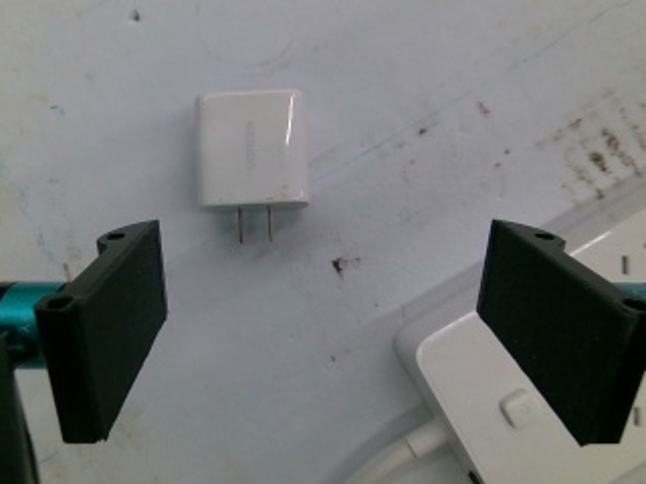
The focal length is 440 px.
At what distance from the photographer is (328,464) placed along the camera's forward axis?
200 mm

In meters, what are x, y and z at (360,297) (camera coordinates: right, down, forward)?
(0.017, 0.026, 0.206)

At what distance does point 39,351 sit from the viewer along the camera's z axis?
7.1 cm

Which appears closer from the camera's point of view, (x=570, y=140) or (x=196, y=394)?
(x=196, y=394)

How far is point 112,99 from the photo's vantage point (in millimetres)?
201

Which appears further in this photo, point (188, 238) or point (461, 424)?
point (188, 238)

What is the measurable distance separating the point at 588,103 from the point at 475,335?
132mm

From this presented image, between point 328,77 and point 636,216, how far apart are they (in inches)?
5.74

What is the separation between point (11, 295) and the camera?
76 millimetres

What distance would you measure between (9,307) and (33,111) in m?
0.17

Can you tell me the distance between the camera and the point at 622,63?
227mm

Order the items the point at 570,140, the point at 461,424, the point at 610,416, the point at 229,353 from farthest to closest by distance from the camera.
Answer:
1. the point at 570,140
2. the point at 229,353
3. the point at 461,424
4. the point at 610,416

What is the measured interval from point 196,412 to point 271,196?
0.10 metres

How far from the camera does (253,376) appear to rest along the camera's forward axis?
199 mm

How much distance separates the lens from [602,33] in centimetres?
22.7

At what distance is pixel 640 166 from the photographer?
0.22m

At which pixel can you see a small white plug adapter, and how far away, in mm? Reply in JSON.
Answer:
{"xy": [251, 150], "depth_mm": 179}

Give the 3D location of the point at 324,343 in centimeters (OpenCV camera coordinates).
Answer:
(0.0, 4.7, 20.3)
